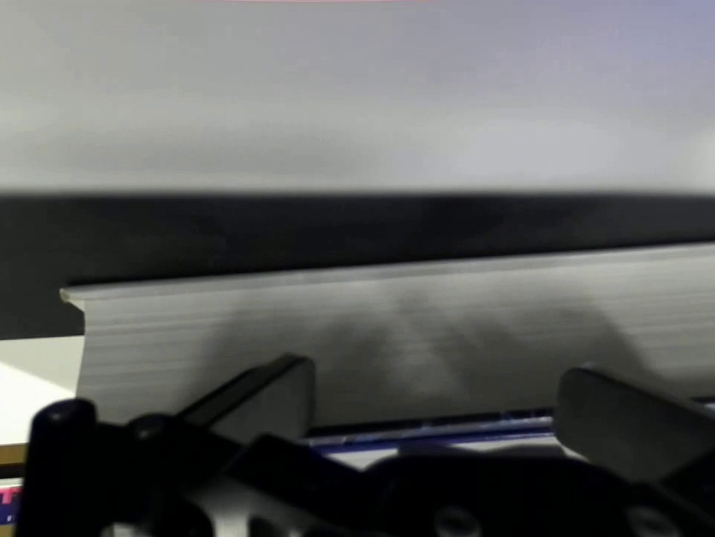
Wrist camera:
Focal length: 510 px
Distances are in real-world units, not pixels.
The direct distance between point x=66, y=331 and point x=446, y=507 works out to 181 mm.
Judging by eye, point x=265, y=80 is 104 mm from the camera.
In camera coordinates, point x=690, y=424 has a depth of 109 mm.
Measured from the camera, point x=66, y=331 is 198 mm away.
